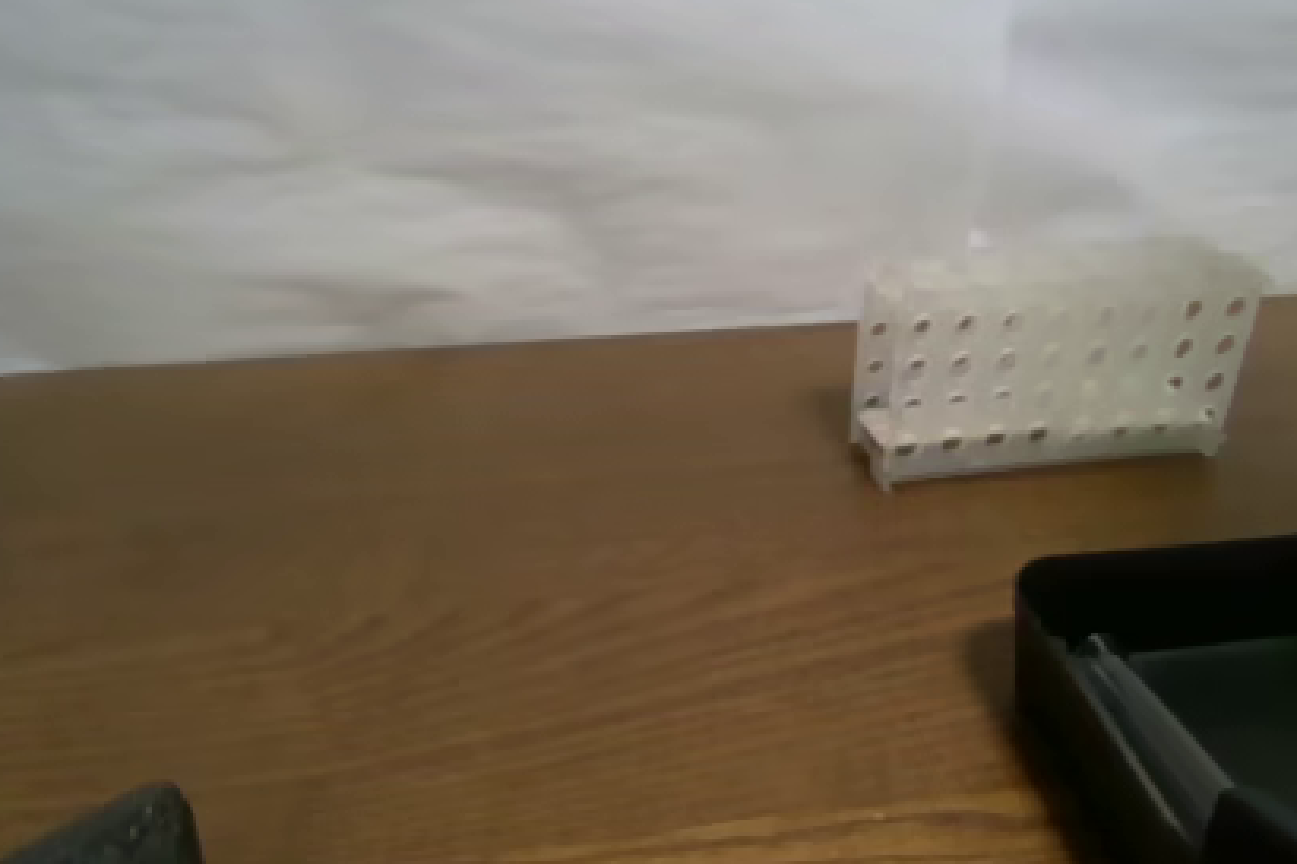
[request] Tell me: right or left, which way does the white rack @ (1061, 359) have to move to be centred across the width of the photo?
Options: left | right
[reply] left
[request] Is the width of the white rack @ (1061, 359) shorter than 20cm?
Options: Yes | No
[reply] Yes
